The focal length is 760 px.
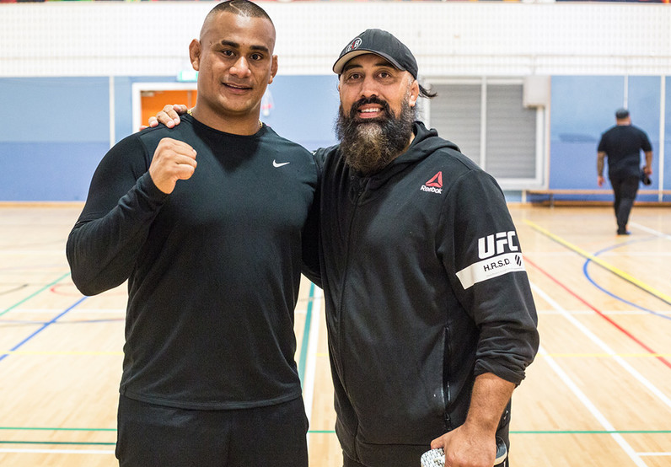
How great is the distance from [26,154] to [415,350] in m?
15.8

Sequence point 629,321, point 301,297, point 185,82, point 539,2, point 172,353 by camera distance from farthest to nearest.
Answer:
point 185,82 > point 539,2 > point 301,297 > point 629,321 > point 172,353

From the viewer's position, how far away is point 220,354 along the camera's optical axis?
2.09 m

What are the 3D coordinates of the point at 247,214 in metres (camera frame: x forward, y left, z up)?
(2.12, 0.24, 0.05)

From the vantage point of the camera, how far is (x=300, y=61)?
15.1 meters

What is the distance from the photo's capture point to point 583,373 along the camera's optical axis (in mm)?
5304

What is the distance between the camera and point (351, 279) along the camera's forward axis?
2.18 m

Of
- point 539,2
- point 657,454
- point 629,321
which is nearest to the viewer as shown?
point 657,454

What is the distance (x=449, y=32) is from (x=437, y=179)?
13239 millimetres

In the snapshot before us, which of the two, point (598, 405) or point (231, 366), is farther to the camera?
point (598, 405)

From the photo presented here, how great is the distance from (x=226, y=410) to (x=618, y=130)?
1133 cm

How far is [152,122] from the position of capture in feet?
7.47

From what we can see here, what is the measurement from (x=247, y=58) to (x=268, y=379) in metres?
0.93

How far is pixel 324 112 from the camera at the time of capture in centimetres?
1594

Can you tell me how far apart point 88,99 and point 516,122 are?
8.97 metres

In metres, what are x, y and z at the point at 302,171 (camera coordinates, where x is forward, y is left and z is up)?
(2.34, 0.10, 0.19)

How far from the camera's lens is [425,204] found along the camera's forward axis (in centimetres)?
213

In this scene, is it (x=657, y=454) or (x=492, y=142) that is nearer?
(x=657, y=454)

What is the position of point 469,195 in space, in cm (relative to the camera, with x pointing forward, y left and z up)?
(208, -36, 10)

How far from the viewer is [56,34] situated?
14.5m

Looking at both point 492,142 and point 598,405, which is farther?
point 492,142

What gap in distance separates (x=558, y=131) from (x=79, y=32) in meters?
9.78

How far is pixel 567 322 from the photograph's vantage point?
266 inches
